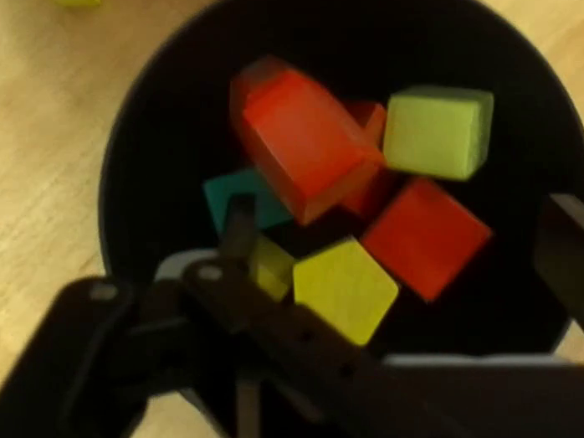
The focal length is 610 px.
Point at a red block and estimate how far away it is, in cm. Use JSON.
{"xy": [425, 238], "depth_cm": 23.7}
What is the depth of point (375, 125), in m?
0.237
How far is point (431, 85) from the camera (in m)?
0.258
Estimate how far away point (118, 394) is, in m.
0.109
